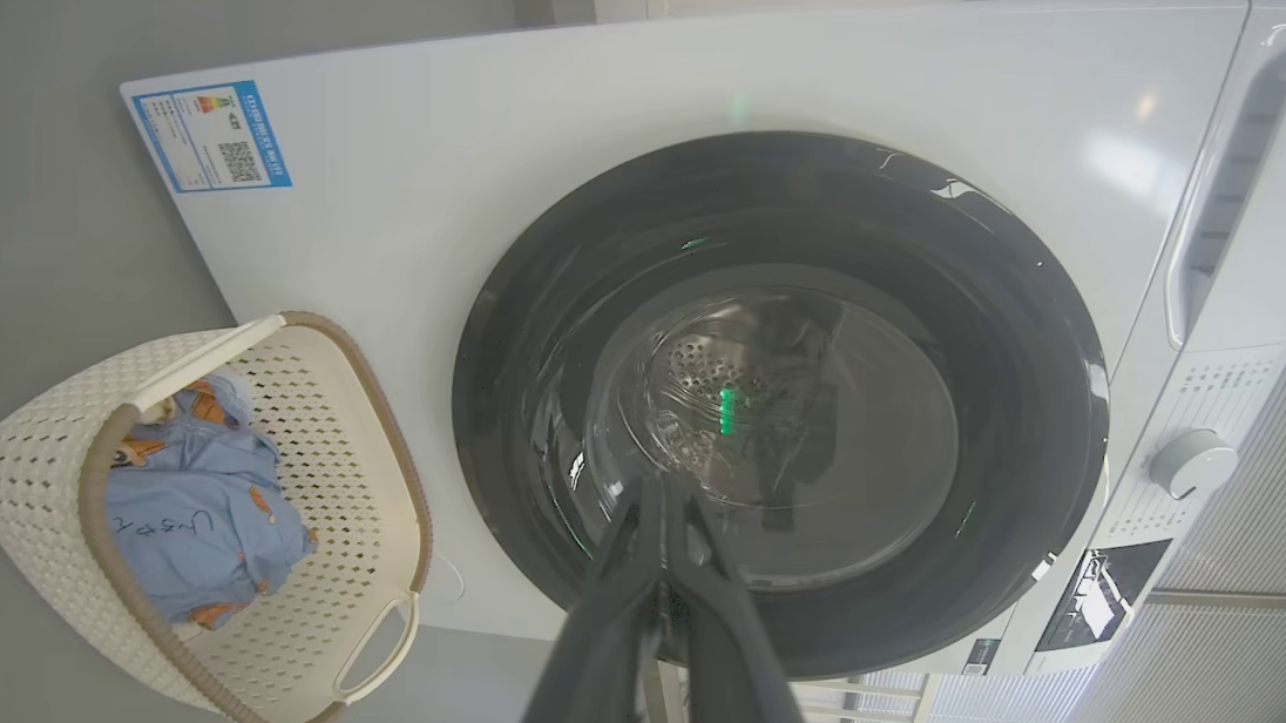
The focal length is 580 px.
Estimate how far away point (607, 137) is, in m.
0.349
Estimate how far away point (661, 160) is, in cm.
32.4
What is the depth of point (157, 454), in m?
0.370
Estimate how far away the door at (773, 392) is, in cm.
40.4
